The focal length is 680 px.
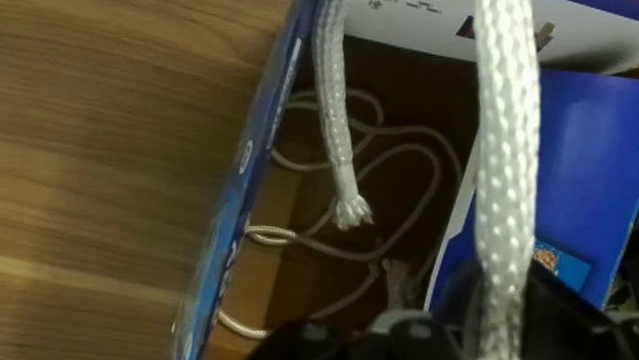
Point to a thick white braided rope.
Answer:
[506, 111]

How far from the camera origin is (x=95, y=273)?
1.569 ft

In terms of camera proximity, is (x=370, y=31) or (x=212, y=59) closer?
(x=370, y=31)

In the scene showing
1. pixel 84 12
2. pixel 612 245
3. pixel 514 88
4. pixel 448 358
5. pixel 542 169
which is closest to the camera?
pixel 448 358

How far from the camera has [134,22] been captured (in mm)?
467

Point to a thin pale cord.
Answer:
(338,252)

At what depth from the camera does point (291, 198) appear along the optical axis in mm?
496

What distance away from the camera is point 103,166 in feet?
1.551

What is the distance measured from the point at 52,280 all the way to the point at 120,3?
19.1cm

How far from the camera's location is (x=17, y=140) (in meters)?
0.465

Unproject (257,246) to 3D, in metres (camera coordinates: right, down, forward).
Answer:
(-0.044, 0.048, 0.494)

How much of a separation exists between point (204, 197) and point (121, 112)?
0.258 ft

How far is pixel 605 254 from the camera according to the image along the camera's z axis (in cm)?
28.6

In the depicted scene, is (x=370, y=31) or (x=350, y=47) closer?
(x=370, y=31)

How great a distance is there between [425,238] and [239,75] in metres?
0.177

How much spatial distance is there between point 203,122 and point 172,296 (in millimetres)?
124

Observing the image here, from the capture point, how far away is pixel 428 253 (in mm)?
500

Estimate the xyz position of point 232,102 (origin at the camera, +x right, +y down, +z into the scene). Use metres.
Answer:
(-0.060, -0.053, 0.480)

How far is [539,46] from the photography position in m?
0.307
